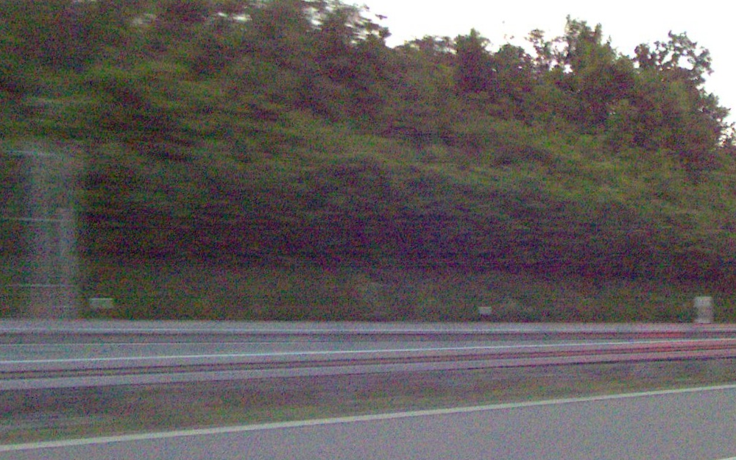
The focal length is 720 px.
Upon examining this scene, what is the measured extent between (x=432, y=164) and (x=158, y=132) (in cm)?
975

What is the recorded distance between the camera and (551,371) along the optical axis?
12.9m

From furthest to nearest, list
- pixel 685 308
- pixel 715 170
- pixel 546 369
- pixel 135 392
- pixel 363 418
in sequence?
pixel 715 170
pixel 685 308
pixel 546 369
pixel 135 392
pixel 363 418

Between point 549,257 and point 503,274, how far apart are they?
2.54m

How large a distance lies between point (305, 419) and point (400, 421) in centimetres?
119

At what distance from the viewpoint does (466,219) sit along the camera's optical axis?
27.8 meters

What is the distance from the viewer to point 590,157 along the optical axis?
37.8m

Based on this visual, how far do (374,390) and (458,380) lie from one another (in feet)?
4.27

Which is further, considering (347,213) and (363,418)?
(347,213)

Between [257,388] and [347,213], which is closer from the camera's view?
[257,388]

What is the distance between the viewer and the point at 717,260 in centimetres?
3434

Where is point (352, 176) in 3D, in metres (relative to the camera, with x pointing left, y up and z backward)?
(0.45, 1.77, -25.70)

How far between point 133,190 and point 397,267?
9.04 metres

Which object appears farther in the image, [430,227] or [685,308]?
[685,308]

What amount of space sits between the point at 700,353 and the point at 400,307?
12.5 m

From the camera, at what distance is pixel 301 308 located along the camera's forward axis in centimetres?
2275

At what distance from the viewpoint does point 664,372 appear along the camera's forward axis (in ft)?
45.3

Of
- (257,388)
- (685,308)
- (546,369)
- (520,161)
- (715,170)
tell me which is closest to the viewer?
(257,388)

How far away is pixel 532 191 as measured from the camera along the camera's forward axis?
28.8 m

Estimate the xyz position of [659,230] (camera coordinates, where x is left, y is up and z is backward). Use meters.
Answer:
(-13.35, 0.07, -32.10)

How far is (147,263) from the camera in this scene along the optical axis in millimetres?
22862

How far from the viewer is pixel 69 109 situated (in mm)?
24163

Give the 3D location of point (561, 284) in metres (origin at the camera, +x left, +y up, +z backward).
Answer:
(-8.03, -2.12, -29.26)
